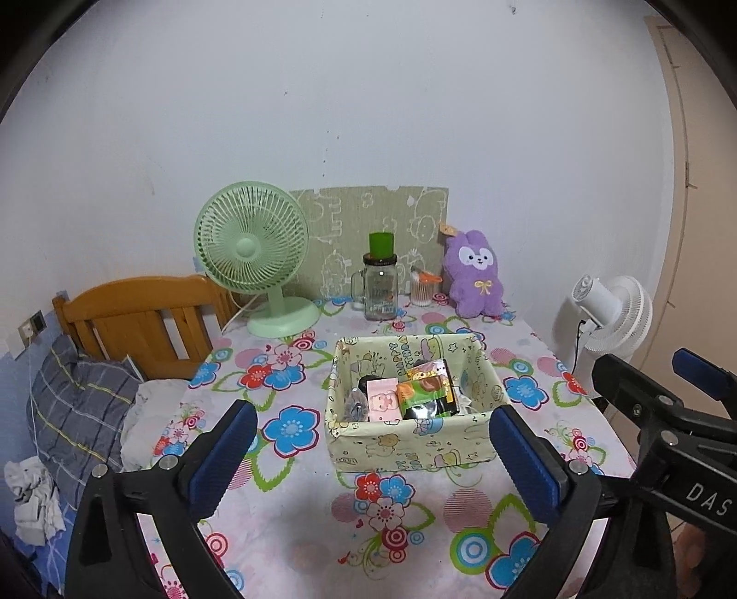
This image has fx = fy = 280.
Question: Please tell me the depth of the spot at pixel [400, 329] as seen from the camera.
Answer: 60.0 cm.

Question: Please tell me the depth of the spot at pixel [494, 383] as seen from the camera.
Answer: 30.7 cm.

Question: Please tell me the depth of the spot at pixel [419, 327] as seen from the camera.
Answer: 60.2 cm.

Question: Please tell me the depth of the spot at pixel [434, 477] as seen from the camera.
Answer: 29.9 cm.

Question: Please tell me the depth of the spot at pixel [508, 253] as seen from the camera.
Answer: 72.6 cm.

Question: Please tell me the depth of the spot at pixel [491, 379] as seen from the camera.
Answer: 31.4 cm.

